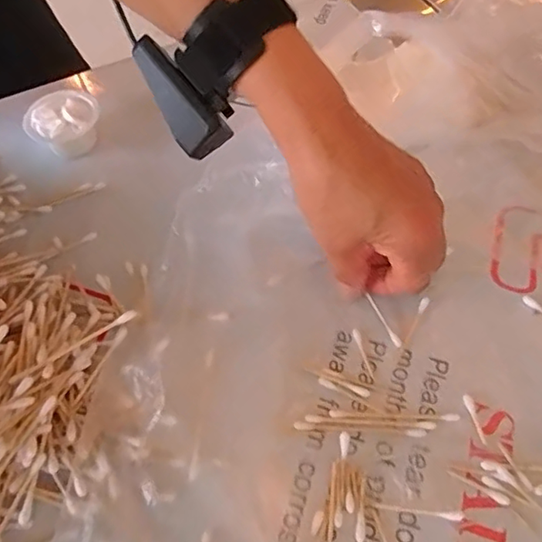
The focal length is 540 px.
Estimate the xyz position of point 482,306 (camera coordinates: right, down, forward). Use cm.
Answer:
(13.4, 2.2, 34.3)

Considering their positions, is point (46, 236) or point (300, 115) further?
point (46, 236)

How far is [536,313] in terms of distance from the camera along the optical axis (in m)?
0.34

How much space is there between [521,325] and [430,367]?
0.07 metres

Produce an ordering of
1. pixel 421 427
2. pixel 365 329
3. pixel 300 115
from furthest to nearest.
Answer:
pixel 365 329
pixel 421 427
pixel 300 115

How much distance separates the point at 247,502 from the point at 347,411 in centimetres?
7.2

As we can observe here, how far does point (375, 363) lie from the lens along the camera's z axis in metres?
0.33

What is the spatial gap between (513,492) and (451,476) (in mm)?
31

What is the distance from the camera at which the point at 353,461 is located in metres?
0.30

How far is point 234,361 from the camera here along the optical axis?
32.9 cm

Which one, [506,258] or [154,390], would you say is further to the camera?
[506,258]

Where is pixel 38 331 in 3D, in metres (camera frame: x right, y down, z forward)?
(-0.134, 0.034, 0.321)

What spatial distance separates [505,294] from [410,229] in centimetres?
11.0

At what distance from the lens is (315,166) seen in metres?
0.28

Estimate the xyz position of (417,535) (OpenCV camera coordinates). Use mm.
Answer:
(74, 133, 281)

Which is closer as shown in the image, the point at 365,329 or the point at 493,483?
the point at 493,483

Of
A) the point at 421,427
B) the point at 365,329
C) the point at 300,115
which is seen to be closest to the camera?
the point at 300,115

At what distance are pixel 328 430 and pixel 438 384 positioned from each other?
70 millimetres

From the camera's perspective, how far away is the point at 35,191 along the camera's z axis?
1.331 ft

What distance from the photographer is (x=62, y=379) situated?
0.31 meters

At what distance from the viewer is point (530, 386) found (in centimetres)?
31.6

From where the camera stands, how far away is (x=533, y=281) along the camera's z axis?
346 millimetres

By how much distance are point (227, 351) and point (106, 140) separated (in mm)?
208
